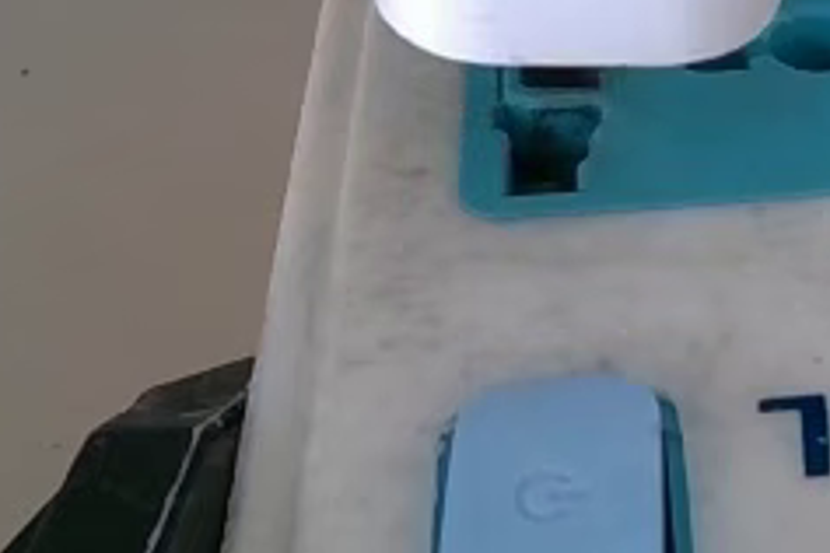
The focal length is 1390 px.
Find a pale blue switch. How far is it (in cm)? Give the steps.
Pixel: (548, 537)
Edge pixels: (436, 546), (663, 546)
Size in the image = 663 - 436 = 227 px
Actual size ~ 1.1 cm
Distance from the camera = focal length * actual size / size in the image = 1390 * 1.1 / 227 = 6.7 cm
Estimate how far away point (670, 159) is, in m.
0.09
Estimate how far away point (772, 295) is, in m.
0.08
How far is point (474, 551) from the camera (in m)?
0.07
